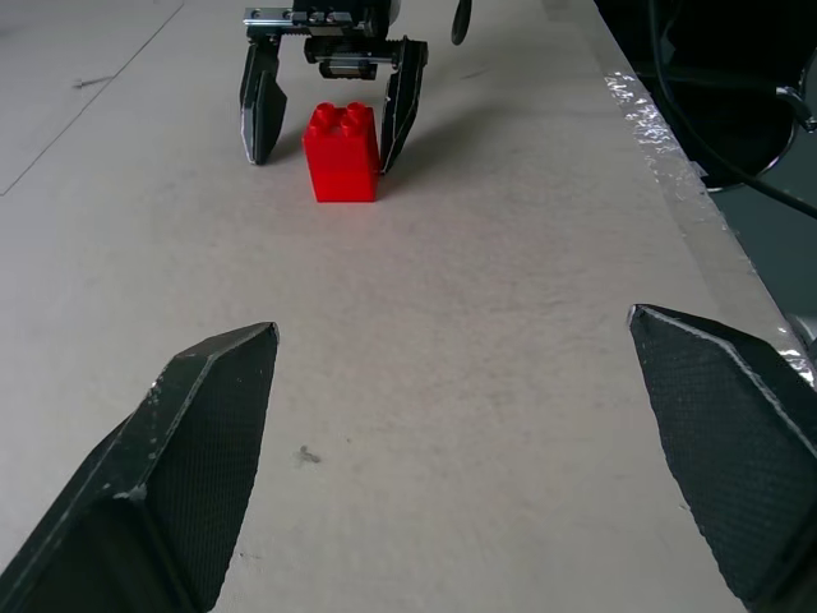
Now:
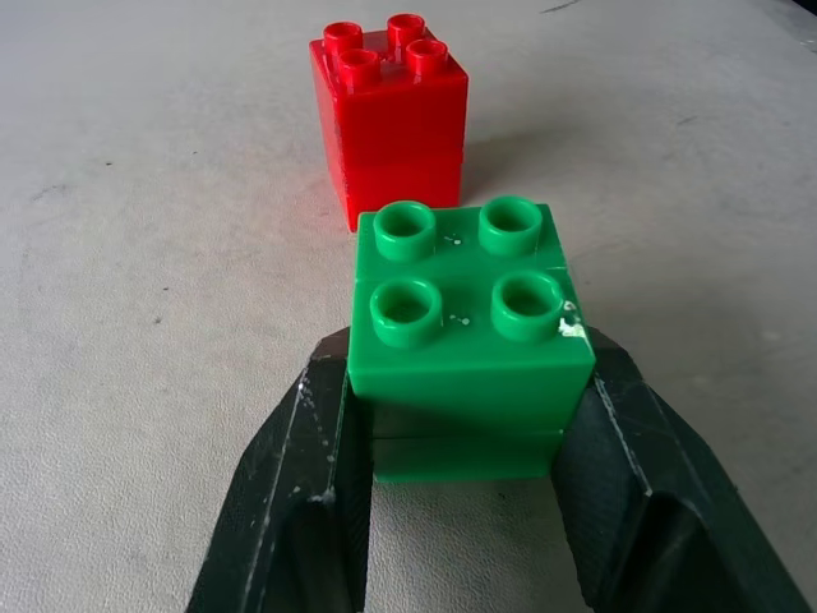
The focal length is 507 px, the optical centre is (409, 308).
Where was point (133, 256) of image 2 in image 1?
[206, 219]
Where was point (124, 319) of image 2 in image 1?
[201, 247]
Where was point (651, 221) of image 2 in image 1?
[466, 207]
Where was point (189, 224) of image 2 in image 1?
[234, 205]
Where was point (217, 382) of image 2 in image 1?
[240, 271]
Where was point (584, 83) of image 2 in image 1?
[467, 129]
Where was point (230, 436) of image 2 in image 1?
[243, 289]
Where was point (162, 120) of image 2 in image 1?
[225, 150]
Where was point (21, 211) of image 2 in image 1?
[152, 197]
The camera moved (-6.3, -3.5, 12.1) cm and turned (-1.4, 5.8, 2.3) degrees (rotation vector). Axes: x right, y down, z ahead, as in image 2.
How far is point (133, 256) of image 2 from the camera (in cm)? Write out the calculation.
Same point in image 1: (206, 219)
Lens distortion: small
With the camera's turn undone = (206, 219) rotated by (1.4, -5.8, -2.3) degrees = (139, 211)
Disparity in y = 211 - 256 = -45 px
Pixels from centre = 211 - 308 = -97 px
Depth = (focal length × move down - pixels from centre × move ahead) / disparity = (507 × (-3.5) - (-97) × 12.1) / (-45) = (-1774.5 - (-1173.7)) / (-45) = -600.8 / (-45) = 13.4 cm
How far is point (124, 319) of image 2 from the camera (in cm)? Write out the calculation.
Same point in image 1: (201, 247)
Lens distortion: small
With the camera's turn undone = (201, 247) rotated by (1.4, -5.8, -2.3) degrees = (135, 241)
Disparity in y = 241 - 319 = -78 px
Pixels from centre = 241 - 308 = -67 px
Depth = (focal length × move down - pixels from centre × move ahead) / disparity = (507 × (-3.5) - (-67) × 12.1) / (-78) = (-1774.5 - (-810.7)) / (-78) = -963.8 / (-78) = 12.4 cm
